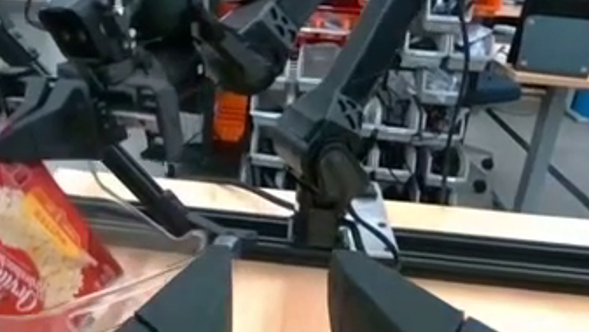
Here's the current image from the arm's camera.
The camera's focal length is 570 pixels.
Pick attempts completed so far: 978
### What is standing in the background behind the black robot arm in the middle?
Racks of storage bins

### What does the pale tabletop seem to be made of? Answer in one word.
Wood

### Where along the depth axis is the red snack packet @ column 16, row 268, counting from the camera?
33.5 cm

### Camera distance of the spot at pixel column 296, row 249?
59.5 cm

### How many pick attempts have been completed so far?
So far, 978 pick attempts have been completed.

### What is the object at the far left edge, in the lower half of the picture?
A red snack bag

